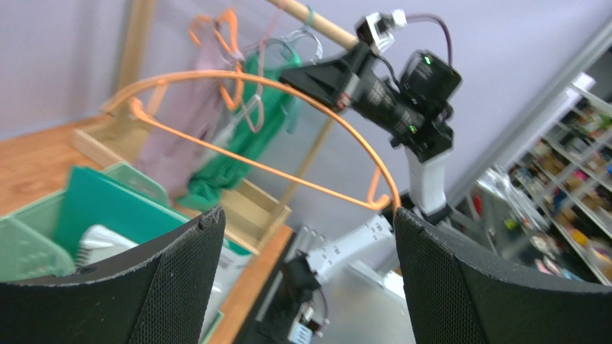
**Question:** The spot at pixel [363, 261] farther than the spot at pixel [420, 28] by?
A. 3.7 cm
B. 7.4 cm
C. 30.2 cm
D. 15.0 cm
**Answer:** C

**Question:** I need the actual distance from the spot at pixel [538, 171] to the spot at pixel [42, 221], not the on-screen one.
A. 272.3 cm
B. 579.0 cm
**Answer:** B

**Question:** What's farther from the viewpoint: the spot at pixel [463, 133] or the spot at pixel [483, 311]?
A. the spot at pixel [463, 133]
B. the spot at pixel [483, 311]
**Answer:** A

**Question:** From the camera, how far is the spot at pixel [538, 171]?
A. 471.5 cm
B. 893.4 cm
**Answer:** A

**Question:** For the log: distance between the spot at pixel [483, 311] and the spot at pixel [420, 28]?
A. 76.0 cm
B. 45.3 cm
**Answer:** A

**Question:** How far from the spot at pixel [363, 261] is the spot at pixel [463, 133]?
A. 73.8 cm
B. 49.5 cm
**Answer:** B

